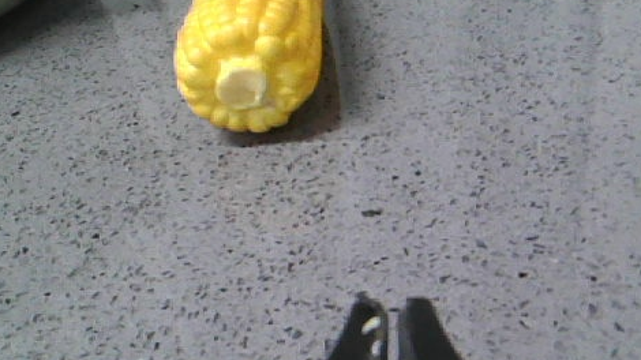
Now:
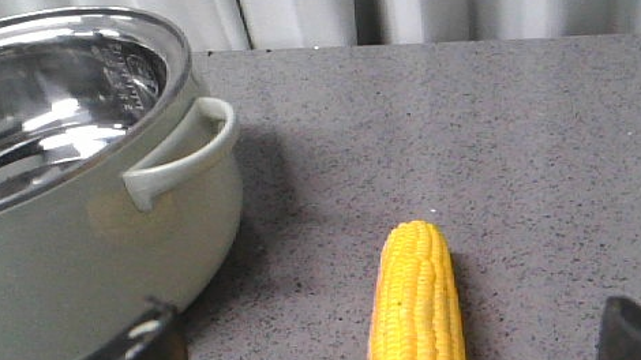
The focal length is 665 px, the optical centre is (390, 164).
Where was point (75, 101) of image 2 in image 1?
out of view
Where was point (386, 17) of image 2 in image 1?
out of view
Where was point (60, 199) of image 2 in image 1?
out of view
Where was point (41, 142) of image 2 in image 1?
out of view
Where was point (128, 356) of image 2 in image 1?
on the gripper
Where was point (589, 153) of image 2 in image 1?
out of view
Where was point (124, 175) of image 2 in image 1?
out of view
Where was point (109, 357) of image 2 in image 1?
on the gripper
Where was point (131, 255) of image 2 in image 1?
out of view
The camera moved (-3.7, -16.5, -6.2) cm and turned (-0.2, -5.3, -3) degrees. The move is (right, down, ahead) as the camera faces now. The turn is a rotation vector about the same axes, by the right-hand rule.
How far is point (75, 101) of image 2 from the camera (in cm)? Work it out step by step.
Same point in image 1: out of view, so can't triangulate
Depth by eye ≈ 48.2 cm
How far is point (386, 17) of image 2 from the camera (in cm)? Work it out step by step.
Same point in image 1: out of view, so can't triangulate
Depth by eye ≈ 66.6 cm
